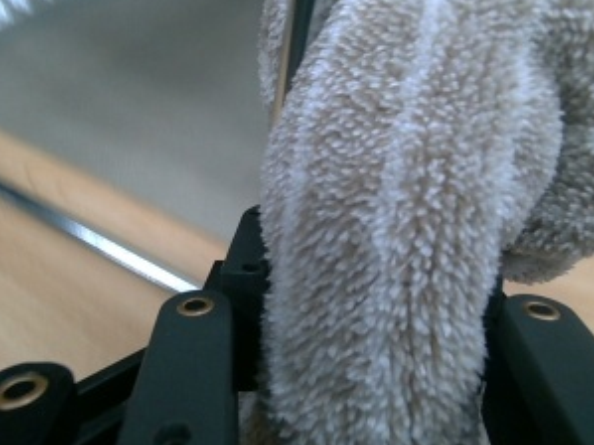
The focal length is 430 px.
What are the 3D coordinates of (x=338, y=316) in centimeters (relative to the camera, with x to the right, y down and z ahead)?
(0.7, 1.5, 6.8)

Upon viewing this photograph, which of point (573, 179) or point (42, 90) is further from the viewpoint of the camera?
point (42, 90)

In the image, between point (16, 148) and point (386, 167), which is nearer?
point (386, 167)

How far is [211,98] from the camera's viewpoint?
0.887ft

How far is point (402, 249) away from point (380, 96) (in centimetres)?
2.5

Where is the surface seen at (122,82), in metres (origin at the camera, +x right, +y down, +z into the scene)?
(-0.107, -0.086, 0.267)

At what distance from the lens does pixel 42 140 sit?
0.751 feet

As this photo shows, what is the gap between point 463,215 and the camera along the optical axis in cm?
6.6

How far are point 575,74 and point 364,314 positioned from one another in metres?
0.053

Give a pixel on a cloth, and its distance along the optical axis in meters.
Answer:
[444, 185], 0.066 meters

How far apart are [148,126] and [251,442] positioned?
20.9cm

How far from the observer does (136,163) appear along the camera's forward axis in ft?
0.746

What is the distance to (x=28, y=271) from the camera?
18.2cm

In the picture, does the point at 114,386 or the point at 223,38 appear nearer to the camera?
the point at 114,386

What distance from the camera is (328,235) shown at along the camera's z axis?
0.068 metres

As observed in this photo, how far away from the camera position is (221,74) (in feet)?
0.943

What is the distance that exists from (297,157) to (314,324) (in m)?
0.027

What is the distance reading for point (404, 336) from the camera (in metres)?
0.066
